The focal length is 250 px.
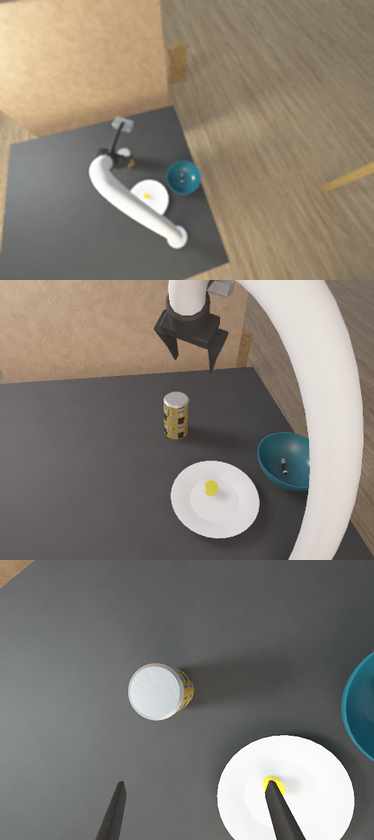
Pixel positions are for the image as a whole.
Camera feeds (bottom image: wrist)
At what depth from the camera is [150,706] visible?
280 mm

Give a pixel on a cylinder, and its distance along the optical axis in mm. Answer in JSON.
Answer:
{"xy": [277, 781], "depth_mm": 362}

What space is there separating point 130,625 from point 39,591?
0.562 feet

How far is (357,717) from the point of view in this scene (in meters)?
0.360

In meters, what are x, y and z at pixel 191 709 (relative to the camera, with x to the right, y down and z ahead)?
(0.007, 0.016, 0.398)

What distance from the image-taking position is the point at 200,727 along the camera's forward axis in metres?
0.397

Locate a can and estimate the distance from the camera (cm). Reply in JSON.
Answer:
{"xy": [159, 691], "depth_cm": 27.8}

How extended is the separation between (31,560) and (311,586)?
691 mm

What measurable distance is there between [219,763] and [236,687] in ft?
0.410

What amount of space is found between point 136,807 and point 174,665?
9.94 inches

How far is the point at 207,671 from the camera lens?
0.390 metres

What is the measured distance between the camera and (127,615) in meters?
0.401

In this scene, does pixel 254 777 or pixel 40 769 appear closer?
pixel 254 777

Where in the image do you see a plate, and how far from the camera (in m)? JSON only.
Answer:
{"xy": [305, 795], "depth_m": 0.379}

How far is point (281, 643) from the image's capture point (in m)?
0.374

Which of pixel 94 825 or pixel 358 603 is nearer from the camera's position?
pixel 358 603

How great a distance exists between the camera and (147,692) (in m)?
0.280

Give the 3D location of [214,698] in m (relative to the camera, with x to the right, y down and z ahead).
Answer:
(0.043, -0.001, 0.392)

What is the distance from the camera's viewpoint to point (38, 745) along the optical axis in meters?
0.437
